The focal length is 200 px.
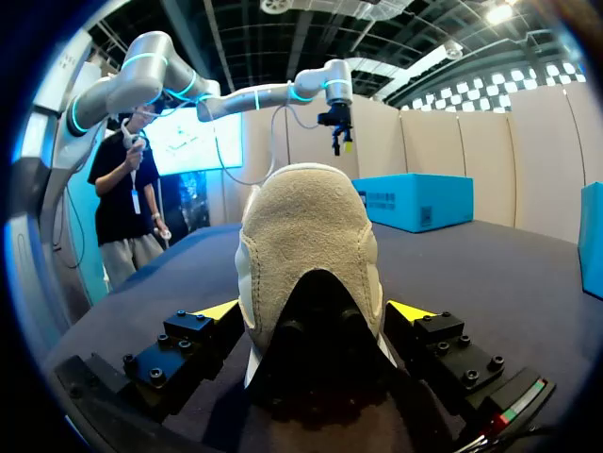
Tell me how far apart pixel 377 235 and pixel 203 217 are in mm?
2068

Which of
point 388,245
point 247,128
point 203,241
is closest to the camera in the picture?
point 388,245

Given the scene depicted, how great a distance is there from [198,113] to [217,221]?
5.281ft

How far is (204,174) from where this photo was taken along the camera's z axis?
1.905 metres

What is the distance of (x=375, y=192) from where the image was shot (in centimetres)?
57.3

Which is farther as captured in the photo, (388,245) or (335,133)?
(335,133)

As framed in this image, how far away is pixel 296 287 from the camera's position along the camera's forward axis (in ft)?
0.211

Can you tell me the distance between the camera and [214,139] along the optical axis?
5.095 feet

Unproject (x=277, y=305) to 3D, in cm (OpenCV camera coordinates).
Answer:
(-1.3, 2.6, 6.6)

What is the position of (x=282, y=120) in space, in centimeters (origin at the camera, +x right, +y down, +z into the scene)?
(-33.0, -113.5, 177.1)

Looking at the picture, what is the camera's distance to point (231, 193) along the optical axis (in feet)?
6.222

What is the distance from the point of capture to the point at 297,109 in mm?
1736

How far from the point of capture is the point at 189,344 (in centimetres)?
6.0

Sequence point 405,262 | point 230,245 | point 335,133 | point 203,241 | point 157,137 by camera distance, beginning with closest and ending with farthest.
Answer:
point 405,262 → point 230,245 → point 203,241 → point 335,133 → point 157,137

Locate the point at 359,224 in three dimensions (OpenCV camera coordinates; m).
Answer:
(0.017, -0.003, 0.075)

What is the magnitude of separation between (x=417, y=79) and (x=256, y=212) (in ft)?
21.155

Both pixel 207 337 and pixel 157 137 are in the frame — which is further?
pixel 157 137

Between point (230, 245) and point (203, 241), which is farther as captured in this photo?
point (203, 241)

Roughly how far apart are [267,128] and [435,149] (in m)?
1.962

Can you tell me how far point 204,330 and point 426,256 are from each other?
1.034 ft

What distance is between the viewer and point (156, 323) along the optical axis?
0.148 m

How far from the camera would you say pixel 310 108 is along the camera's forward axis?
5.698 ft

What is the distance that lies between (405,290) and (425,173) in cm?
239.7
